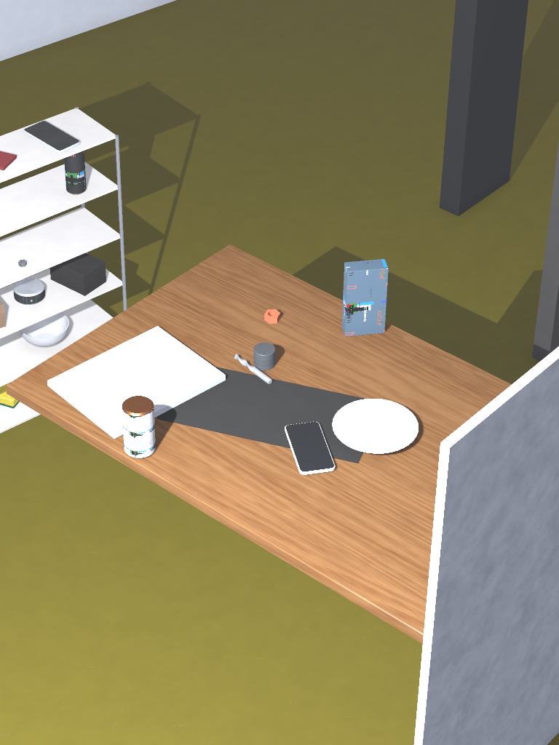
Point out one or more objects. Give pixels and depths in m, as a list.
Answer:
- nut [272,316]: 4.174 m
- tray [135,374]: 4.018 m

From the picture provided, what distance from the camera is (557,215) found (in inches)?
196.48

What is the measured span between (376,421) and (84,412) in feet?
2.058

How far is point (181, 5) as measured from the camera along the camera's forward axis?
23.167 ft

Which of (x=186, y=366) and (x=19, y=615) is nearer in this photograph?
(x=186, y=366)

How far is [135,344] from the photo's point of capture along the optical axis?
4.103 m

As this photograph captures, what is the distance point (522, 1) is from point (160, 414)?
2.357 metres

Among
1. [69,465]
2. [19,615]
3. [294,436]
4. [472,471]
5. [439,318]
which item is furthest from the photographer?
[439,318]

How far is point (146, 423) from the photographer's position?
374.6cm

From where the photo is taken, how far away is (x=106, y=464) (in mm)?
4917

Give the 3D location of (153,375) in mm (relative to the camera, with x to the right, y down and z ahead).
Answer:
(-278, 6, 4016)

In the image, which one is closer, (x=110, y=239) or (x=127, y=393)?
(x=127, y=393)

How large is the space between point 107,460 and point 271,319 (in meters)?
0.950

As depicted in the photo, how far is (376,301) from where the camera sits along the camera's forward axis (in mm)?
4099

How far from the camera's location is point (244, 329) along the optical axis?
4161 millimetres

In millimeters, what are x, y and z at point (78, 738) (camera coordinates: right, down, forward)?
(-458, 838, 4162)

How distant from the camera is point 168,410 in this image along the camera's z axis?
3.924m

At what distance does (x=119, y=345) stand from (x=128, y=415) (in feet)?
1.261
